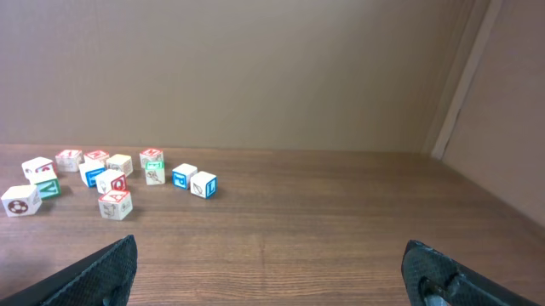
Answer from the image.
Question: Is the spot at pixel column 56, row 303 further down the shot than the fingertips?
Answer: Yes

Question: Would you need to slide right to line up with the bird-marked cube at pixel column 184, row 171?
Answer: No

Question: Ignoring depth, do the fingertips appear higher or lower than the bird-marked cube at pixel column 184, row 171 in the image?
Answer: Lower

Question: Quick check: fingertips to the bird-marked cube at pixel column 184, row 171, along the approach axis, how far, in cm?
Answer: 33.9

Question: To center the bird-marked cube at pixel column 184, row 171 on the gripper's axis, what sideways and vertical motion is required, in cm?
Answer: 14.7 left, 15.2 down

